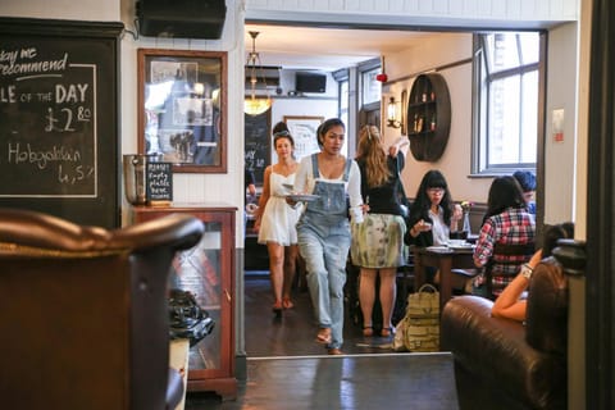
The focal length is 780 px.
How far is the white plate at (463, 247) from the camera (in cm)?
556.8
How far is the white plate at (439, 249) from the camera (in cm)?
552.3
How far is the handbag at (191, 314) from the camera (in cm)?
308.0
